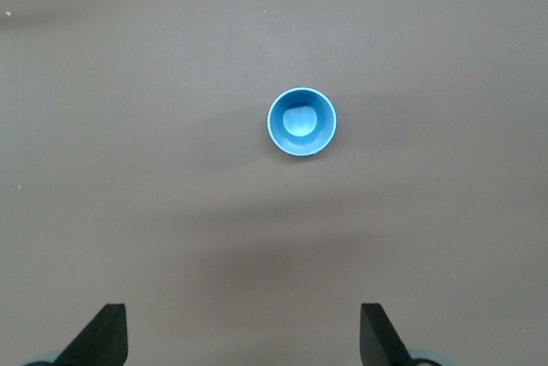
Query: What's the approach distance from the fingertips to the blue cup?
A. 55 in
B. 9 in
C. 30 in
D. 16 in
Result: D.
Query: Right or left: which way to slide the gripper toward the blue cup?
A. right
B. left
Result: A.
